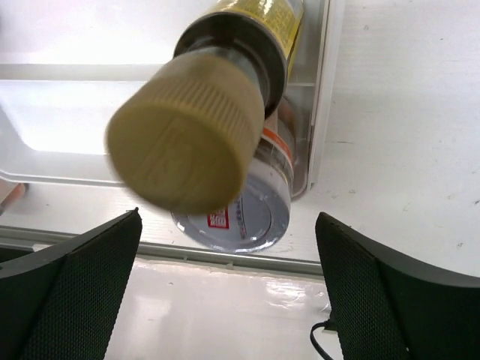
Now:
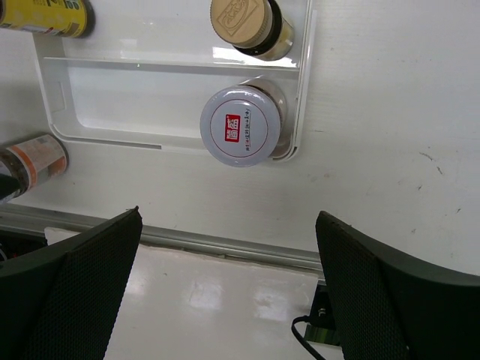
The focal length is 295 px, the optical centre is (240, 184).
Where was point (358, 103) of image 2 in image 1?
[403, 105]
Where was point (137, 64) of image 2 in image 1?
[76, 70]
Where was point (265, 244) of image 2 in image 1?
[277, 256]
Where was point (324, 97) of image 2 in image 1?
[352, 99]
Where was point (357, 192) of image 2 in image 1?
[391, 208]
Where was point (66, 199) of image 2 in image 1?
[44, 220]
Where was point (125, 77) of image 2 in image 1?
[65, 88]
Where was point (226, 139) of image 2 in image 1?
[212, 226]
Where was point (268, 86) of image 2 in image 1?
hidden
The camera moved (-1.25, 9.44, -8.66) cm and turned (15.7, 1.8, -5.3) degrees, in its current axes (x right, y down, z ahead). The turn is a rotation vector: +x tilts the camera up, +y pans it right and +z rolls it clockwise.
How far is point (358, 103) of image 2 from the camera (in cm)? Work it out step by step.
Same point in image 1: (403, 105)
Lens distortion: small
Corrected for the turn = (403, 105) rotated by (-15.7, -1.8, 5.3) degrees = (389, 202)
Shift in y = 202 - 103 = 99 px
Pixels from centre = 202 - 184 = 18 px
Depth = (focal length * move down - pixels from centre * move ahead) / shift = (295 * 9.44 - 18 * (-8.66)) / 99 = (2784.8 - (-155.88)) / 99 = 2940.68 / 99 = 29.7 cm
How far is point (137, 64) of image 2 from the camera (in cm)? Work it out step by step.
Same point in image 1: (76, 70)
Lens distortion: small
Corrected for the turn = (76, 70) rotated by (-15.7, -1.8, 5.3) degrees = (83, 141)
Shift in y = 141 - 64 = 77 px
Pixels from centre = 141 - 184 = -43 px
Depth = (focal length * move down - pixels from centre * move ahead) / shift = (295 * 9.44 - (-43) * (-8.66)) / 77 = (2784.8 - 372.38) / 77 = 2412.42 / 77 = 31.3 cm
